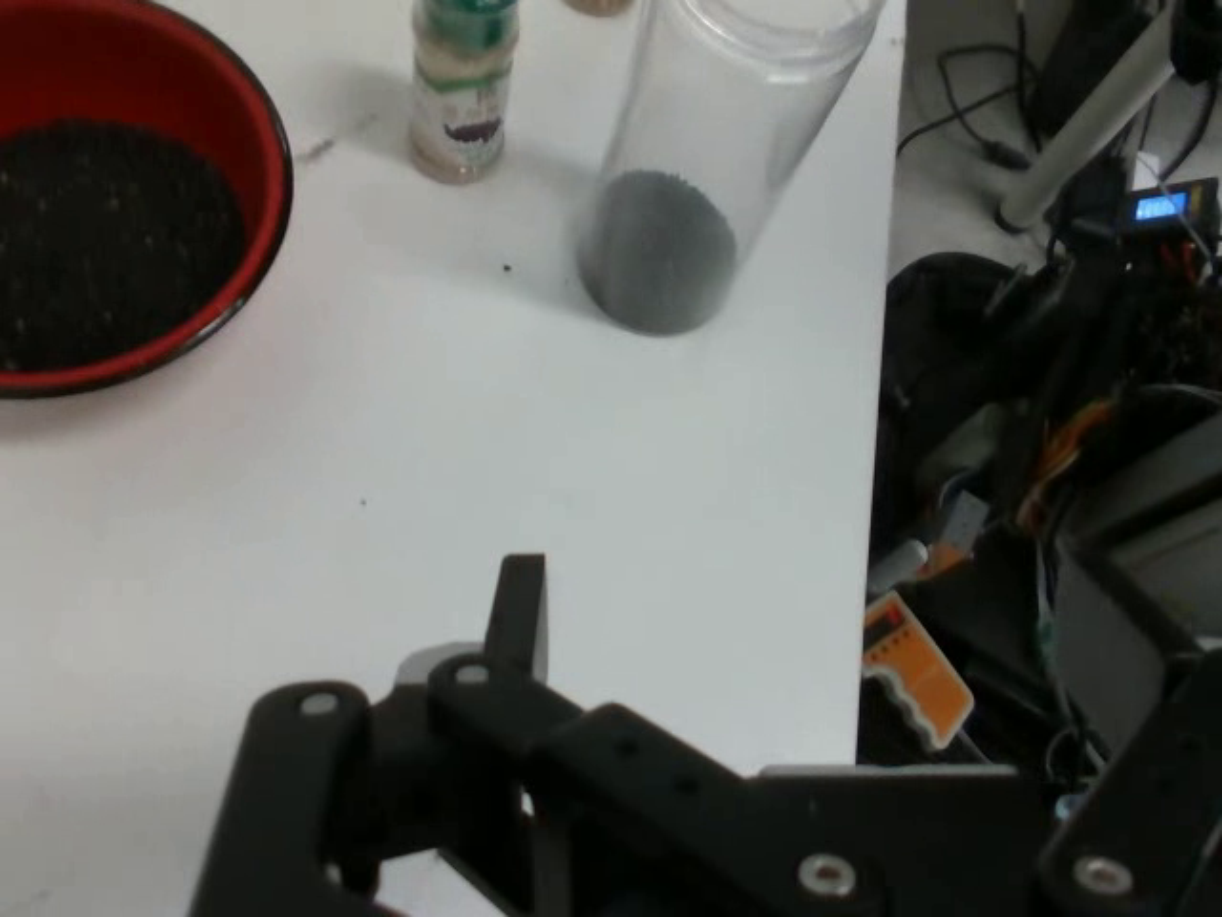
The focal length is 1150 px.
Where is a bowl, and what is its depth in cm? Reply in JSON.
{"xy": [115, 211], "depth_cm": 40.4}
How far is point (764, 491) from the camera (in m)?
0.447
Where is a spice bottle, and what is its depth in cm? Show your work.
Location: (459, 94)
Opposite edges: (412, 90), (509, 92)
Size in the image = √((509 - 412)² + (92 - 90)²) = 97 px
Real size ≈ 3.6 cm
Depth = focal length · real size / size in the image = 1150 · 3.6 / 97 = 42.7 cm
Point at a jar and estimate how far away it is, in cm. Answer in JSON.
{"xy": [695, 172], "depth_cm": 35.8}
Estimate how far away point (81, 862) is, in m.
0.367
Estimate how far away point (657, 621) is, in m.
0.423
